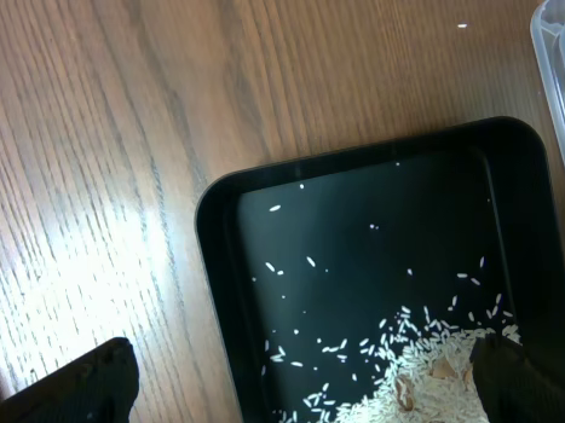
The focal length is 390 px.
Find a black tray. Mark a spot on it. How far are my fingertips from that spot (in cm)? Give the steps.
Where the fingertips would meet: pixel (299, 357), depth ≈ 9.5 cm
Black tray: pixel (449, 187), depth ≈ 24.5 cm
Forward = object depth - fingertip depth = 24.5 - 9.5 = 15.0 cm
Right of the fingertips ≈ 9.2 cm
Down from the fingertips ≈ -5.3 cm
Straight-line distance = √(forward² + right² + down²) = √(15.0² + 9.2² + (-5.3)²) = 18.4 cm
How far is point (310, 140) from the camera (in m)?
0.239
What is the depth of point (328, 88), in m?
0.238
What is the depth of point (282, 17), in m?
0.233
